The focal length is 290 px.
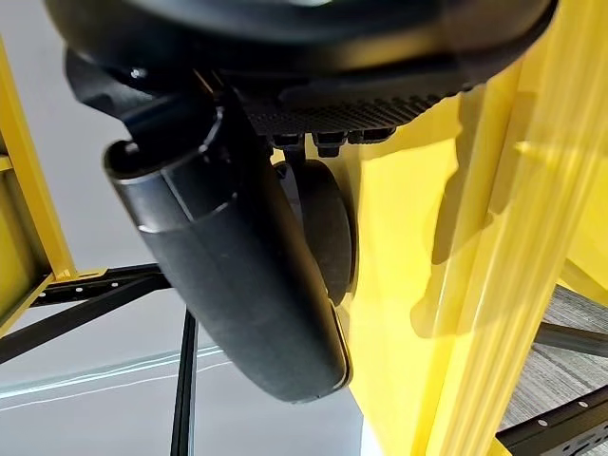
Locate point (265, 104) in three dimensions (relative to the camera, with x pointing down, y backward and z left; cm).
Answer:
(-2.9, -6.4, 0.9)

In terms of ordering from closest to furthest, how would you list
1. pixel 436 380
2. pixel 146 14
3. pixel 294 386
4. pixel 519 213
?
pixel 146 14 → pixel 294 386 → pixel 519 213 → pixel 436 380

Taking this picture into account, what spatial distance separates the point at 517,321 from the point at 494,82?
92mm

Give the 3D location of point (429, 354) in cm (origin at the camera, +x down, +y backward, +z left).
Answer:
(6.4, -15.3, -6.6)

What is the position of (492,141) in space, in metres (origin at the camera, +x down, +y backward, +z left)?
(-0.035, -0.109, -0.070)

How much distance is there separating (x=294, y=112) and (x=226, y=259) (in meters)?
0.038

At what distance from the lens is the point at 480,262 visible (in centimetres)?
12.5

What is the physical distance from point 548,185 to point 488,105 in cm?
3.5

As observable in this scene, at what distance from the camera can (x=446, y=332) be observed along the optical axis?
5.67 inches

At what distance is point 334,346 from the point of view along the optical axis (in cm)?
8.0

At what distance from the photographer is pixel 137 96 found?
0.048m

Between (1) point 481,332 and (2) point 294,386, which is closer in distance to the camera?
(2) point 294,386

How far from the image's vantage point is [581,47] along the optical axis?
8.4 cm

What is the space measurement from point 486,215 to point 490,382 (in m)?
0.076

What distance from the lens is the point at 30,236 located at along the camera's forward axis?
435 mm

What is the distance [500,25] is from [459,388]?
0.152 metres

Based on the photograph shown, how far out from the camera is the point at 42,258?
1.501 ft

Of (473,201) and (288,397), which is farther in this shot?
(473,201)

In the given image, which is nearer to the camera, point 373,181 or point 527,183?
point 527,183

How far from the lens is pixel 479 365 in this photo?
0.132 m

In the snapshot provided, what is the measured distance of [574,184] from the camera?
0.310 feet

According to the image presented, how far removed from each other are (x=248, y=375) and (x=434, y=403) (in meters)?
0.135

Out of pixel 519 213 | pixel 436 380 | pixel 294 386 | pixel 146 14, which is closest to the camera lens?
pixel 146 14
